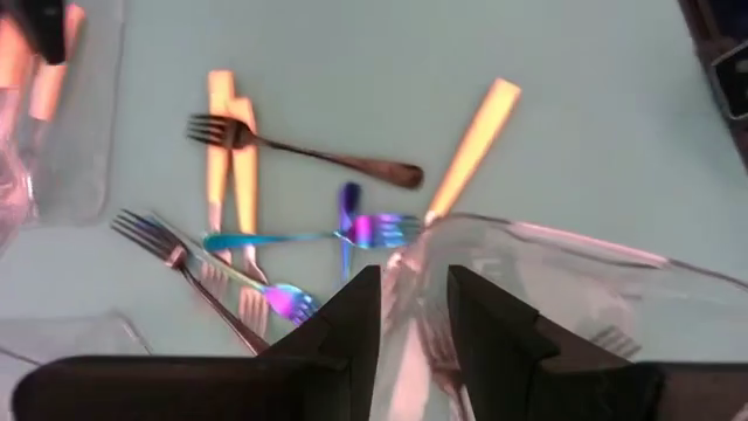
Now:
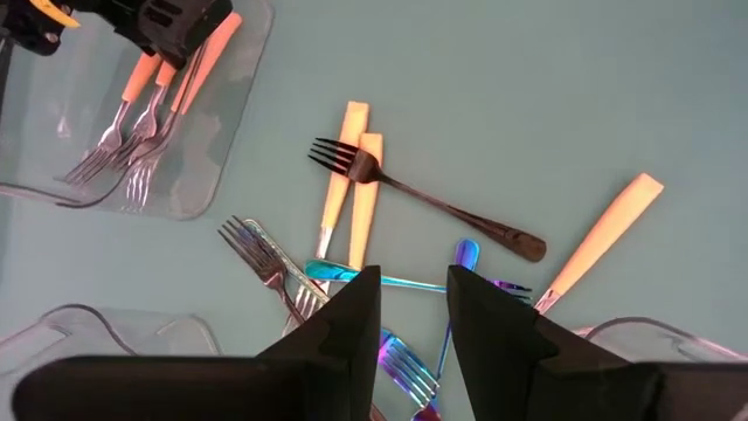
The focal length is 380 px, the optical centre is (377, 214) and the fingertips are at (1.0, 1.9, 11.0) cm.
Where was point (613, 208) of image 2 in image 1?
[476, 119]
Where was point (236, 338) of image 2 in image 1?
[160, 330]
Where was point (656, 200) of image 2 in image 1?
[515, 103]
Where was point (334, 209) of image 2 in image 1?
[218, 181]
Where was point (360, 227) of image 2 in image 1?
[246, 193]
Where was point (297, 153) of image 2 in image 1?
[174, 135]
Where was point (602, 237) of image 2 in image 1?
[469, 150]
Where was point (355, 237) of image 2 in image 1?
[243, 204]
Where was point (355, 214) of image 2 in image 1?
[239, 181]
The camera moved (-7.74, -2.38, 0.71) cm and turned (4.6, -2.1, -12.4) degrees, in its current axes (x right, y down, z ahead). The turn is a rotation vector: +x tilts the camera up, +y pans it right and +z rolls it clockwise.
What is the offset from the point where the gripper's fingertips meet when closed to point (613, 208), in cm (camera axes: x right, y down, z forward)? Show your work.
Same point in image 1: (476, 119)
Lens distortion: small
With the camera's turn undone = (476, 119) rotated by (-4.6, 2.1, 12.4) degrees = (504, 174)
Parallax in x = 504 - 613 = -109 px
Pixels from centre = 504 - 377 = 127 px
Depth = (focal length * move right - pixels from centre * move ahead) / parallax = (380 * (-7.74) - 127 * 0.71) / (-109) = (-2941.2 - 90.17) / (-109) = -3031.37 / (-109) = 27.8 cm
Right of the camera = (x - centre x) * depth / focal length = (613 - 377) * 27.8 / 380 = 17.3 cm
Down from the camera = (y - centre y) * depth / focal length = (208 - 214) * 27.8 / 380 = -0.4 cm
From the fingertips = (right, down, depth) - fingertips = (17.3, -0.4, 27.8) - (1.0, 1.9, 11.0) = (16.3, -2.3, 16.8) cm
Between the fingers? no
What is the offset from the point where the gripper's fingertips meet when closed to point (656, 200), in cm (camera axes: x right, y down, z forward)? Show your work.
Same point in image 1: (515, 103)
Lens distortion: small
With the camera's turn undone = (515, 103) rotated by (-4.6, 2.1, 12.4) degrees = (546, 167)
Parallax in x = 546 - 656 = -110 px
Pixels from centre = 546 - 377 = 169 px
Depth = (focal length * move right - pixels from centre * move ahead) / parallax = (380 * (-7.74) - 169 * 0.71) / (-110) = (-2941.2 - 119.99) / (-110) = -3061.19 / (-110) = 27.8 cm
Right of the camera ~ 20.7 cm
Down from the camera ~ -1.0 cm
From the fingertips = (right, down, depth) - fingertips = (20.7, -1.0, 27.8) - (1.0, 1.9, 11.0) = (19.7, -2.9, 16.8) cm
Between the fingers? no
